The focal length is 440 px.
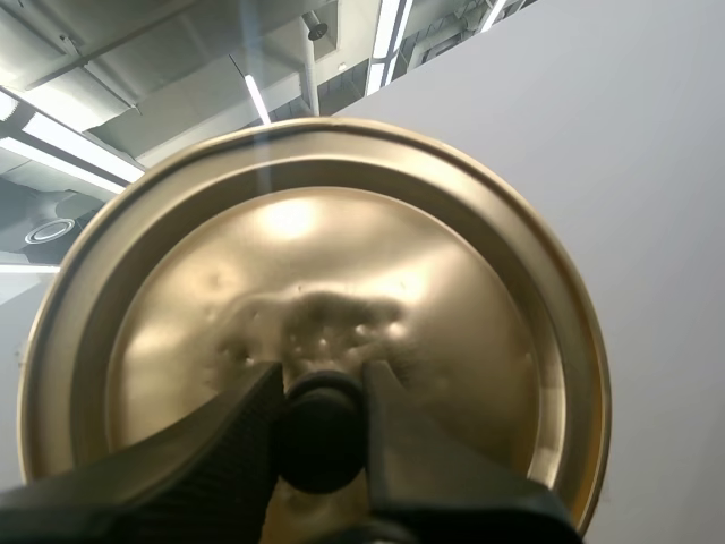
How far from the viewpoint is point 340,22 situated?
10.130 ft

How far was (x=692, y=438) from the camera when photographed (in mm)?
439

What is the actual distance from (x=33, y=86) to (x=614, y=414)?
297.6 cm

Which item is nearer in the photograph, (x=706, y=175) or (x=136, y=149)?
(x=706, y=175)

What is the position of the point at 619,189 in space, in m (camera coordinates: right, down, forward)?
(0.247, -0.080, 0.434)

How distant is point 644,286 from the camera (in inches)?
16.88

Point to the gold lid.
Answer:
(476, 329)

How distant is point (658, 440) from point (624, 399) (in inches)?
2.25

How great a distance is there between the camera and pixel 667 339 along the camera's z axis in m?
0.432

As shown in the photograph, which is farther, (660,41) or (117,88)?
(117,88)

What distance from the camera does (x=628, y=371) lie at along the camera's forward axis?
429 millimetres

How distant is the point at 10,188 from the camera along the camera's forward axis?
2.437 metres

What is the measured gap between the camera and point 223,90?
119.70 inches

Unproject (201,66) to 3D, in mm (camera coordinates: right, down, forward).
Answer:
(-1059, -1279, 2732)

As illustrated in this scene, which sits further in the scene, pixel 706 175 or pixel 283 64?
pixel 283 64

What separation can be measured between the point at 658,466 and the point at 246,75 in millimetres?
3211

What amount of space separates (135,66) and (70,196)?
0.831 meters

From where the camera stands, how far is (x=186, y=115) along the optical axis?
310.7 centimetres
